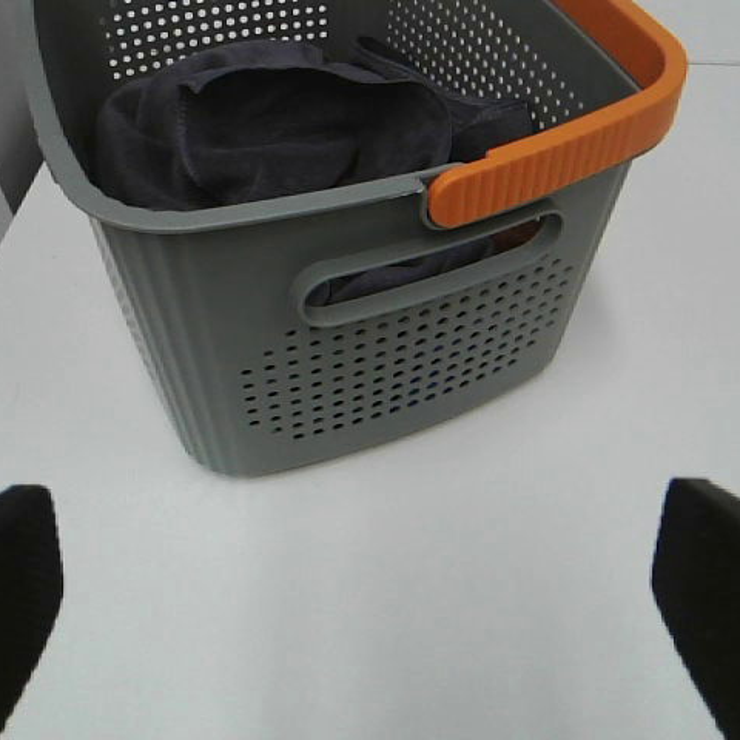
To get the tool pointing straight at the dark charcoal-purple towel at column 272, row 127, which way do I go and by how much?
Answer:
left: 4.5 cm, up: 2.9 cm
How much farther forward along the tool axis is the dark charcoal-purple towel at column 272, row 127 than the fingertips?
Answer:
~35.6 cm
what sideways move puts the gripper in line with the grey perforated basket at column 376, row 355?
Answer:
right: 1.2 cm
